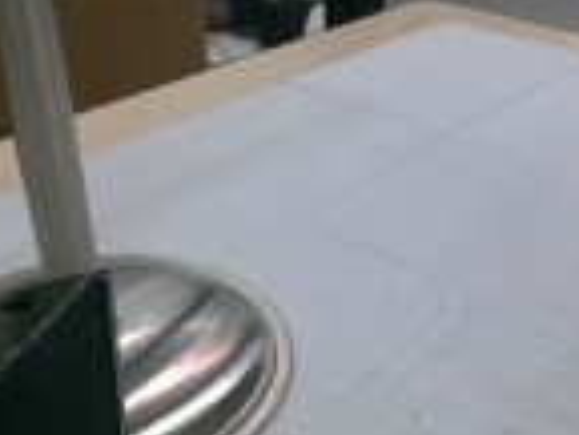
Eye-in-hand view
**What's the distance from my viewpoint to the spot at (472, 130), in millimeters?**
Roughly 518 mm.

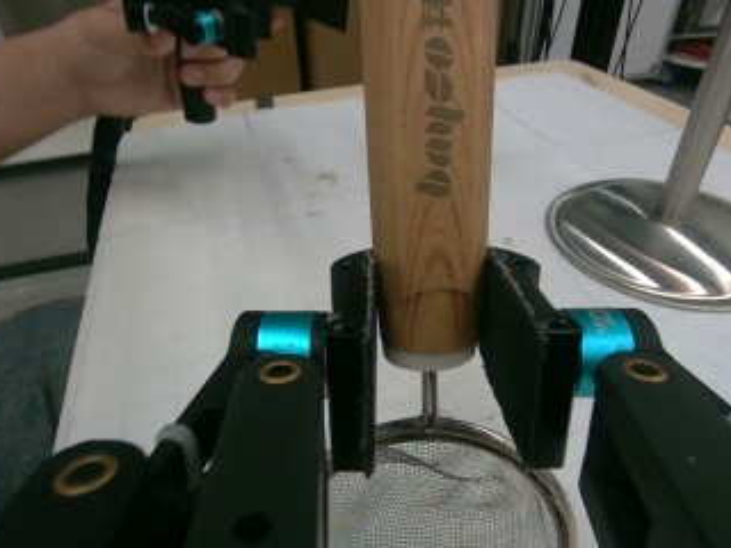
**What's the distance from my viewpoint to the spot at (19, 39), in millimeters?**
Roughly 337 mm.

